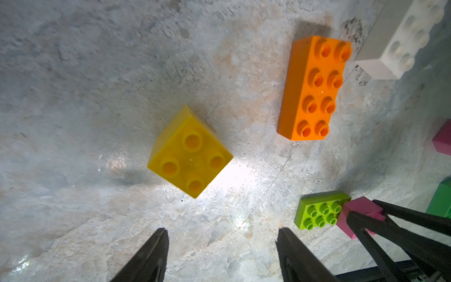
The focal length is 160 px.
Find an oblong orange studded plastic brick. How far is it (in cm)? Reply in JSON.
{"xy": [320, 57], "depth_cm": 9.7}
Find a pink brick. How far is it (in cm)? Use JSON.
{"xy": [360, 205], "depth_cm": 17.6}
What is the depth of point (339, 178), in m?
0.178
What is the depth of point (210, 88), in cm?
10.7
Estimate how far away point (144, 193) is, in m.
0.119
